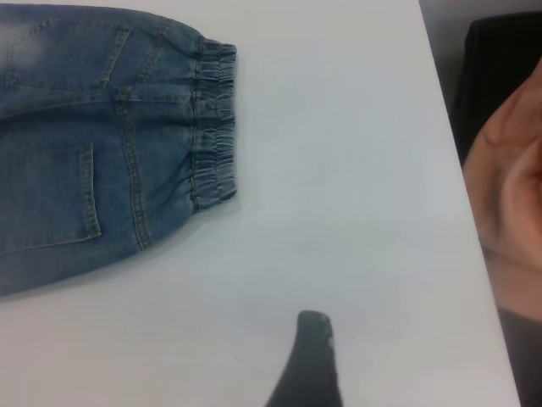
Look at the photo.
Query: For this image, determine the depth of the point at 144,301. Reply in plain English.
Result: Roughly 429 millimetres.
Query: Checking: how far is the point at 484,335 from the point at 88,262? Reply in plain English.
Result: My estimate is 331 millimetres.
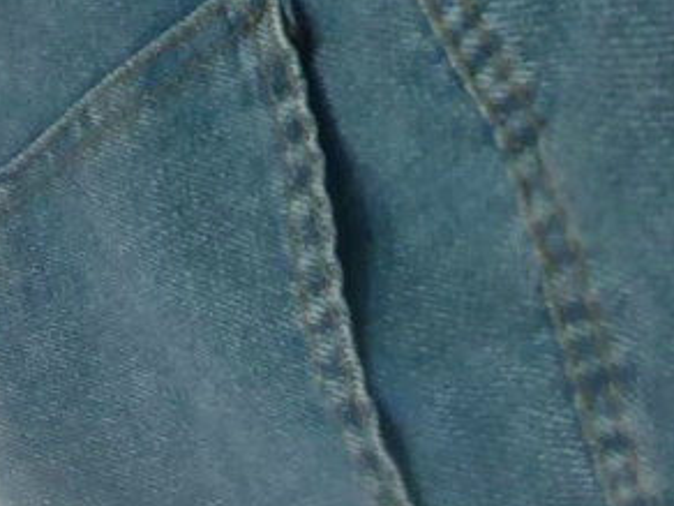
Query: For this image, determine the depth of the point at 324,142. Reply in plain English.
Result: Roughly 201 millimetres.
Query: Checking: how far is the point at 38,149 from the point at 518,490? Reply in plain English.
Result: My estimate is 117 millimetres.
